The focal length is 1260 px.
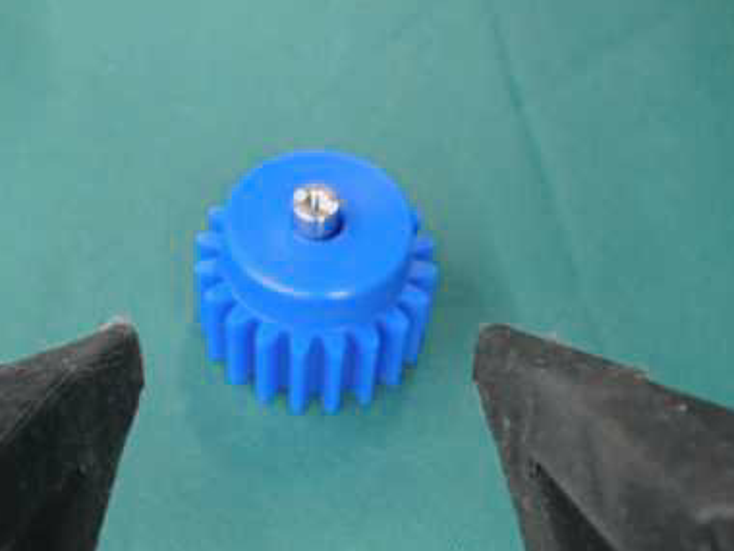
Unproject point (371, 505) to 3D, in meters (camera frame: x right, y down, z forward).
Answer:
(0.001, 0.060, 0.324)

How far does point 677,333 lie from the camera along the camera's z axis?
0.364m

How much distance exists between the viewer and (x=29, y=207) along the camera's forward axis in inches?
14.73

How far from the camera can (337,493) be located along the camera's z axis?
0.325 m

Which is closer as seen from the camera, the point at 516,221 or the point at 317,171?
the point at 317,171

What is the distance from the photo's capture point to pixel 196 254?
0.338 meters

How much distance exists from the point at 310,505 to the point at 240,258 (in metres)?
0.066

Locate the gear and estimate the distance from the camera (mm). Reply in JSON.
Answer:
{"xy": [315, 281], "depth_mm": 312}

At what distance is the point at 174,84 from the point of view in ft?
1.341

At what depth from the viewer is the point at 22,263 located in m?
0.362

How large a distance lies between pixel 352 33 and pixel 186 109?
0.215 feet

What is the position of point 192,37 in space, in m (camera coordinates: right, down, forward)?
(-0.059, -0.080, 0.421)

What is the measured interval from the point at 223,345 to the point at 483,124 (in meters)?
0.123

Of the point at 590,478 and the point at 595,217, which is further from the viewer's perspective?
the point at 595,217

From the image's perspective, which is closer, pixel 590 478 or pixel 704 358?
pixel 590 478

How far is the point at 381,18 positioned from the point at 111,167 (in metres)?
0.111

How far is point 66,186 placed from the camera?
0.380 metres

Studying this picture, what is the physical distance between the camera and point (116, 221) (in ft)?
1.225
